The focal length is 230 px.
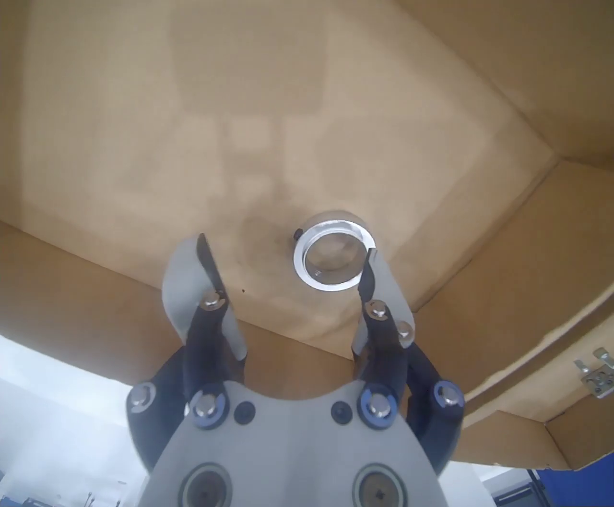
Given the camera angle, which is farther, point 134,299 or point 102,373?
point 134,299

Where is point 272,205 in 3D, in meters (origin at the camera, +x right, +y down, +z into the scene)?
(-0.015, -0.028, 0.133)

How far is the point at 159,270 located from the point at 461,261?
0.204 metres

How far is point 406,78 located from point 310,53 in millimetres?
47

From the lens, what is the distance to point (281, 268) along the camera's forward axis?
154mm

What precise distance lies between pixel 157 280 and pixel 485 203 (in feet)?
0.715

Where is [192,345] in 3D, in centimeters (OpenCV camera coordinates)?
(-3.6, 3.1, 7.7)

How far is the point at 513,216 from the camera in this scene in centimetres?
13.3

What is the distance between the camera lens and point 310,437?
0.176 feet

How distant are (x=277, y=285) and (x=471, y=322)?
120 millimetres

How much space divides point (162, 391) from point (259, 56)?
13.8 cm

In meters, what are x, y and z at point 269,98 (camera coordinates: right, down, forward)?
(-0.014, -0.074, 0.108)

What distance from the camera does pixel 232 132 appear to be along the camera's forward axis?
0.114 meters

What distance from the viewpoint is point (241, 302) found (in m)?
0.167

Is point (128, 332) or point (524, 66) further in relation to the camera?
point (128, 332)

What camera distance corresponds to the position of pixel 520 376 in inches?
4.42

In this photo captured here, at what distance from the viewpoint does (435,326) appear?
0.490 feet

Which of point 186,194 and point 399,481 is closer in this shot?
point 399,481

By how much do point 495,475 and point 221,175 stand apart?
71.7 cm

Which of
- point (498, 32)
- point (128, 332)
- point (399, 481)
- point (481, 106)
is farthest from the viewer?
point (128, 332)

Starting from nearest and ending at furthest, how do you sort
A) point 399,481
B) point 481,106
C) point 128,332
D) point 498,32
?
point 399,481 < point 498,32 < point 481,106 < point 128,332

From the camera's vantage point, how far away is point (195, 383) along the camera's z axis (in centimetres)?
6.6

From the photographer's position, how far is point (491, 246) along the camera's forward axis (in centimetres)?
13.9
